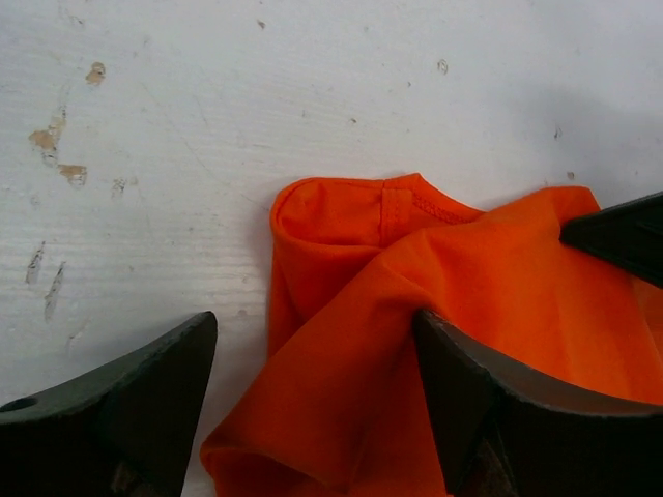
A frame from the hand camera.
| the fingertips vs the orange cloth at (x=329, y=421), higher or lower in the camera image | higher |
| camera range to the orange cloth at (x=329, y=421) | 132 millimetres |
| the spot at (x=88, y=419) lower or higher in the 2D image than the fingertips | lower |
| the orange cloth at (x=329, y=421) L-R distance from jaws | 5 millimetres to the right |
